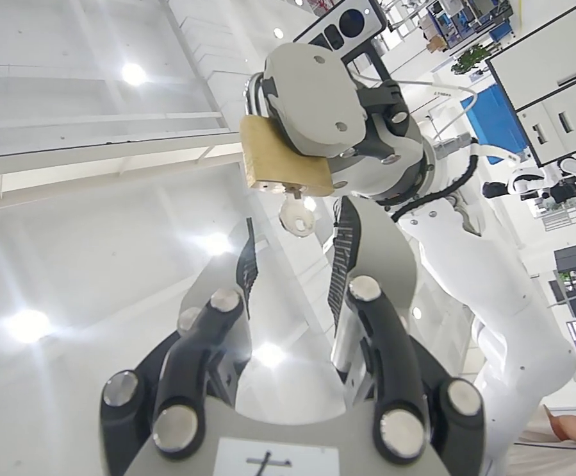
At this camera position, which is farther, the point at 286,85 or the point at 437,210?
the point at 437,210

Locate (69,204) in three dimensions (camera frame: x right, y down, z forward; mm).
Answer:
(-1879, -291, 2504)

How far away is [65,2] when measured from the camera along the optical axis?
2.971m

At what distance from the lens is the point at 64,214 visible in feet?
8.130

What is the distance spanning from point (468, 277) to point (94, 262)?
2.869m

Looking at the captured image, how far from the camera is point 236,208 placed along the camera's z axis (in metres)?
3.795

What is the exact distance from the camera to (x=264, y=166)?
149 millimetres

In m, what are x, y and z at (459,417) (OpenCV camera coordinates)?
(0.042, 0.044, 0.075)

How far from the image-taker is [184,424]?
0.215 feet

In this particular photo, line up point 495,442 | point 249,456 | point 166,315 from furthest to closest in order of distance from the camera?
1. point 166,315
2. point 495,442
3. point 249,456

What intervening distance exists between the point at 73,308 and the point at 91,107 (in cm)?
196.5

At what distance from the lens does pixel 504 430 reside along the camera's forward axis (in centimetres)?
42.0

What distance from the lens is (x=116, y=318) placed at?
8.046 ft

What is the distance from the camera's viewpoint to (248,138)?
153mm

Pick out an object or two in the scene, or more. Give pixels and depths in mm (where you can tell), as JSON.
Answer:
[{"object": "padlock", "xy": [279, 160], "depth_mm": 155}, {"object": "silver key", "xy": [297, 216]}]

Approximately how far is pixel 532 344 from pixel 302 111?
1.384 ft

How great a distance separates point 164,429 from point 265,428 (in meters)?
0.022

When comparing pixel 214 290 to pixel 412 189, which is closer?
pixel 214 290
